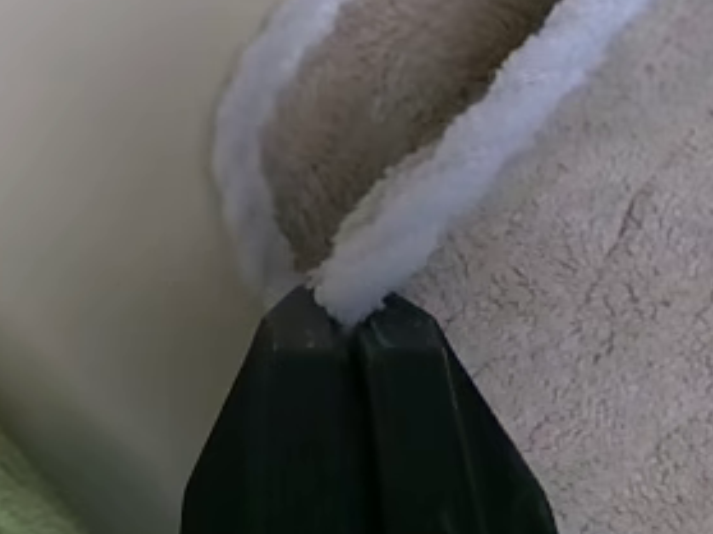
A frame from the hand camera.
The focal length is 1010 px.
Relative to the camera, the spot at (x=635, y=54) sits at a depth of 16.3 centimetres.
The range offset of the spot at (x=583, y=499) beyond the spot at (x=461, y=399) is 6.5 centimetres.
The depth at the spot at (x=328, y=353) is 10.1 centimetres.
In the real scene, the spot at (x=328, y=353) and the spot at (x=481, y=335) are separated by 6.5 centimetres, point to point.
